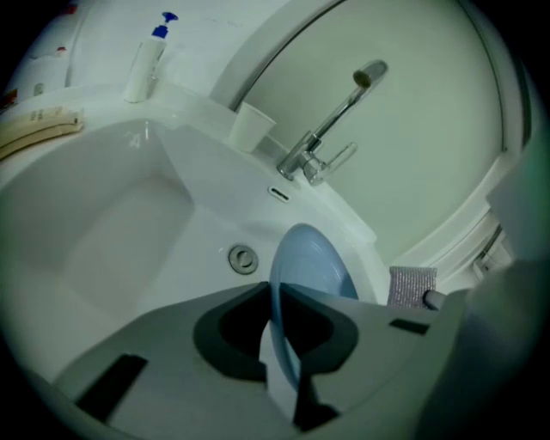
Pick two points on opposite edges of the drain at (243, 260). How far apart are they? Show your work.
Actual size ~ 6.6 cm
Endpoints: (231, 248), (254, 271)
Apparent size = sqrt((254 - 231)**2 + (271 - 248)**2) = 33 px
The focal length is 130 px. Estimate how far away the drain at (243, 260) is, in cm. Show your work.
Distance from the camera = focal length * actual size / apparent size = 130 * 6.6 / 33 = 26.0 cm
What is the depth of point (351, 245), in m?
0.35
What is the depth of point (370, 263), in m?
0.36
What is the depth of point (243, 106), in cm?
17.5
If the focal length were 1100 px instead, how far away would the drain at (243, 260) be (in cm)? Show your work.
Distance from the camera = focal length * actual size / apparent size = 1100 * 6.6 / 33 = 220.0 cm
